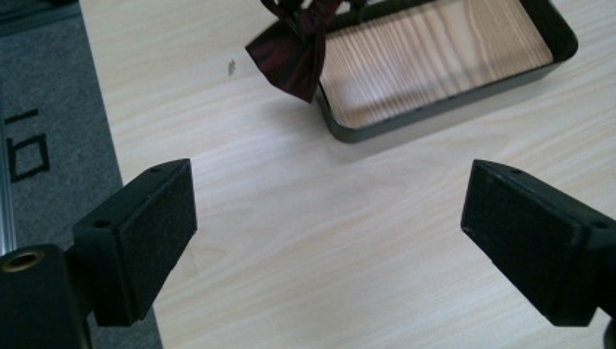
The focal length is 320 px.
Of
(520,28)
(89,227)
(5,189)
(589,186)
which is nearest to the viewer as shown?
(89,227)

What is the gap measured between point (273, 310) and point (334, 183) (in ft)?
0.333

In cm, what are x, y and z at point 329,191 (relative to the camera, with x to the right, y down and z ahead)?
(1.6, 1.3, 24.2)

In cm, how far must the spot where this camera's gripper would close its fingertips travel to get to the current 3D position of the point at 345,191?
13.2

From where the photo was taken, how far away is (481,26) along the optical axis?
26.5 centimetres

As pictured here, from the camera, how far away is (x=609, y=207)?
0.237 metres

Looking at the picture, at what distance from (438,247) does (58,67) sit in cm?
122.0

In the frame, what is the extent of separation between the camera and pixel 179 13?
28.6 cm

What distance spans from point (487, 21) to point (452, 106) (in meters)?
0.090

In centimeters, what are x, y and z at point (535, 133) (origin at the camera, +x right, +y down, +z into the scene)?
(18.3, -3.4, 25.2)

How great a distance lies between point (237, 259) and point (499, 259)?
0.183m

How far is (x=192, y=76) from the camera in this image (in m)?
0.270

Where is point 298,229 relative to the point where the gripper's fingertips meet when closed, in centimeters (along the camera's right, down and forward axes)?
(-1.7, 3.8, 12.4)

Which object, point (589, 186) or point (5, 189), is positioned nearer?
point (589, 186)

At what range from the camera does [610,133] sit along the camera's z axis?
25.1cm

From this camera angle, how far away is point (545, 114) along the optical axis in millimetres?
256

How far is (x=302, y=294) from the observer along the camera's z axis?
0.224 meters

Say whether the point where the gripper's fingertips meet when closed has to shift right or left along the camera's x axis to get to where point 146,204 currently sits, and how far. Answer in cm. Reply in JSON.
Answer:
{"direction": "left", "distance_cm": 4.7}

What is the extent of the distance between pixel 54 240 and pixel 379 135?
0.979m

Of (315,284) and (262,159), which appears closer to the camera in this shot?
(315,284)

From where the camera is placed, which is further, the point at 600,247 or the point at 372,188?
the point at 372,188

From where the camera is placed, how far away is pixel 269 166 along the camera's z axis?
0.814 ft

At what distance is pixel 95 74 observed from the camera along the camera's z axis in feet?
3.189

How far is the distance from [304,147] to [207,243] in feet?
0.341

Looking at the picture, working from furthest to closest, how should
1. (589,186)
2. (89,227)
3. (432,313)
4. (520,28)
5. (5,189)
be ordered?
(5,189)
(520,28)
(589,186)
(432,313)
(89,227)

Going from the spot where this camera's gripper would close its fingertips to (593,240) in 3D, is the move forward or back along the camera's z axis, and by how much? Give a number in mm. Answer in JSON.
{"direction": "back", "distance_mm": 50}

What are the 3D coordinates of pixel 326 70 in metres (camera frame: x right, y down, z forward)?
(0.015, -0.085, 0.257)
